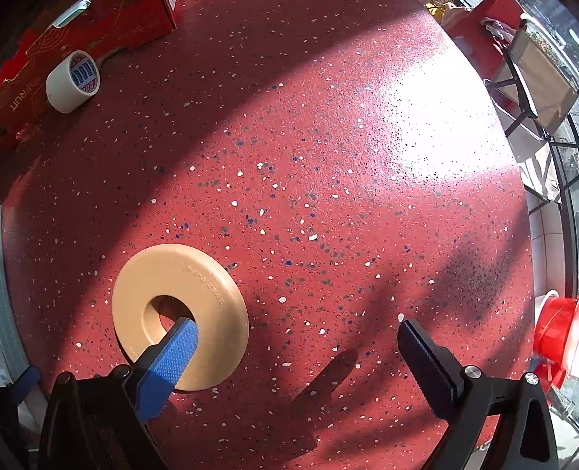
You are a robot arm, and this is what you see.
### the depth at pixel <110, 325> in cm?
I'd say 12.3 cm.

### Where in the image do you see a red speckled tabletop, and how far from the camera (in cm)? If it isn't there, say "null".
<315, 172>, 13.1 cm

### How far apart, point to point, are pixel <386, 383> and pixel <487, 307> in cm?
Somewhere around 9.5 cm.

